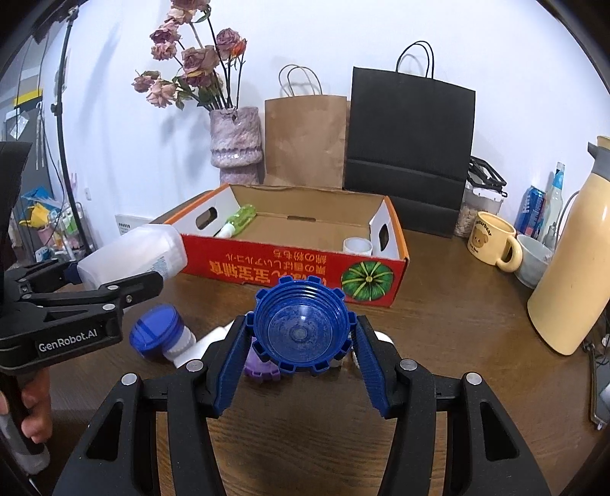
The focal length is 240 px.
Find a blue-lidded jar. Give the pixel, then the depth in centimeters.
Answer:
(158,336), 18.3 centimeters

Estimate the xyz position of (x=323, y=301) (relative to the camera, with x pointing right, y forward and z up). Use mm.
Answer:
(12, 121, -22)

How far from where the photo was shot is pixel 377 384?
0.07 m

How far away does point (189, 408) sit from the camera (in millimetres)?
52

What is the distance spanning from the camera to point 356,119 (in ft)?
1.25

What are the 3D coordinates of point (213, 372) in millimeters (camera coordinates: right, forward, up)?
(-31, 72, -40)

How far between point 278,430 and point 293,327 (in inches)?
4.21

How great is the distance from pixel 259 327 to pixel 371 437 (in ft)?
0.45

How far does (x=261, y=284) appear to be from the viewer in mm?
288

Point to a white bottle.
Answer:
(213, 338)

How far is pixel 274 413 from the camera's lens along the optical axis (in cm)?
16.1

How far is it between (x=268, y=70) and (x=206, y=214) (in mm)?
413

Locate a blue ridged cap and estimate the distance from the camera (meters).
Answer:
(301, 330), 0.115 meters

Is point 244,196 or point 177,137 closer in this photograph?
point 244,196

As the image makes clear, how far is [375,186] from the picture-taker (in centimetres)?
43.4

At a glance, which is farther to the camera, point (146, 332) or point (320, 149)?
point (320, 149)

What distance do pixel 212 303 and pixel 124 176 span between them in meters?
0.97

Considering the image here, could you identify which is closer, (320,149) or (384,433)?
(384,433)

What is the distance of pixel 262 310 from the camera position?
113 millimetres

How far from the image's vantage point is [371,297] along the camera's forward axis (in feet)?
0.86
